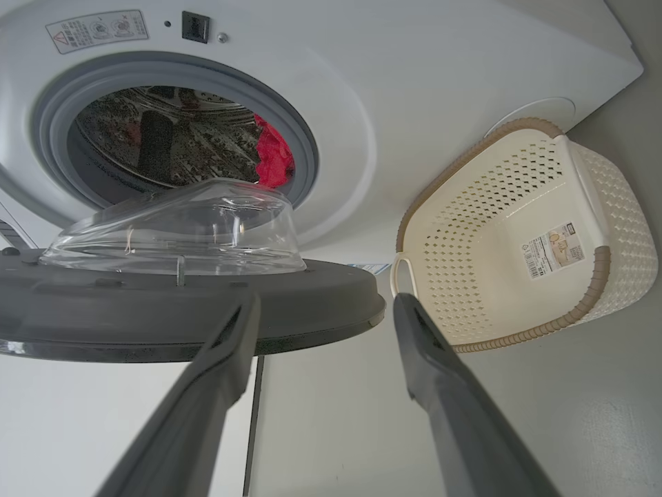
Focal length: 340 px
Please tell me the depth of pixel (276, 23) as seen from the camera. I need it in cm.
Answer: approximately 27.8 centimeters
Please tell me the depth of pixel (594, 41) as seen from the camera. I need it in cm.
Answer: approximately 31.7 centimeters
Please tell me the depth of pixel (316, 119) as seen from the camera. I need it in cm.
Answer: approximately 36.8 centimeters
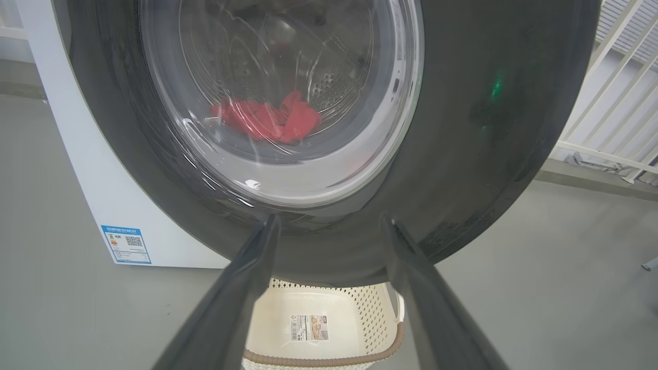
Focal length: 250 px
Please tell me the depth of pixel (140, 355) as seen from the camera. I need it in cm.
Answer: approximately 42.6 centimeters
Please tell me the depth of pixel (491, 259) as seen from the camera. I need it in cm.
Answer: approximately 85.6 centimeters
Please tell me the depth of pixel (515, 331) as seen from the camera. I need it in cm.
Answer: approximately 64.1 centimeters
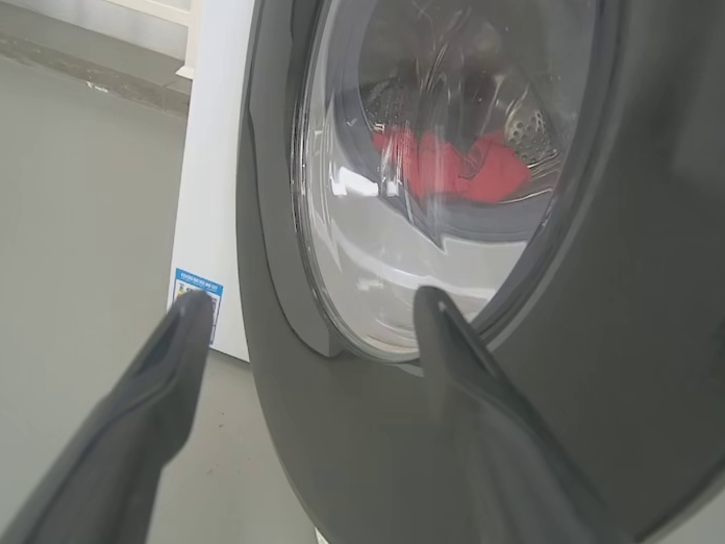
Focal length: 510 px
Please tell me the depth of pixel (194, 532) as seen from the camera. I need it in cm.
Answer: approximately 53.1 centimeters
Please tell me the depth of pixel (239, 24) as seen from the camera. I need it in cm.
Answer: approximately 47.1 centimeters
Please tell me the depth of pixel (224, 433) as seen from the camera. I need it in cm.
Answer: approximately 64.1 centimeters
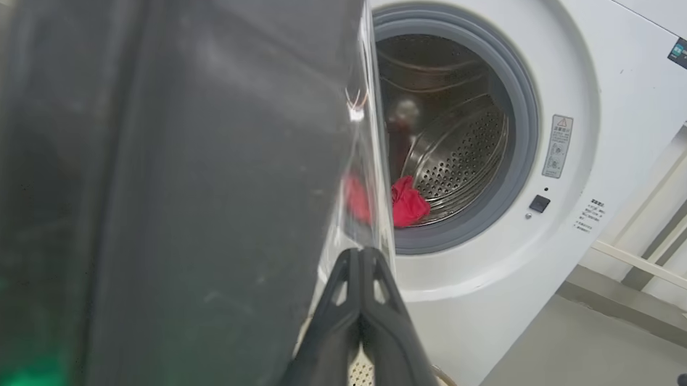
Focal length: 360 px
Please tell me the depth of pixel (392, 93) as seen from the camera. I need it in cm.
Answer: approximately 81.7 centimeters
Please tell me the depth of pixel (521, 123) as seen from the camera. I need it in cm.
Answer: approximately 46.1 centimeters
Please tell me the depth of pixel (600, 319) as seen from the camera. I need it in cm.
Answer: approximately 130.9 centimeters
